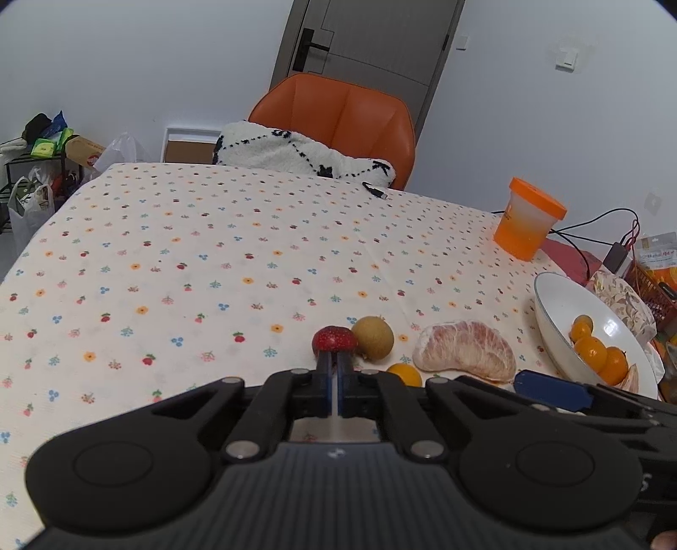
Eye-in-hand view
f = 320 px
how far past pixel x=134, y=303 is pixel x=416, y=196, depth-wise
33 cm
Which of pixel x=370, y=145 or pixel x=114, y=85 is the shorter distance from the camera?
Pixel x=370, y=145
Could you check which is nearer to the camera, pixel x=249, y=335 or pixel x=190, y=117?
Pixel x=249, y=335
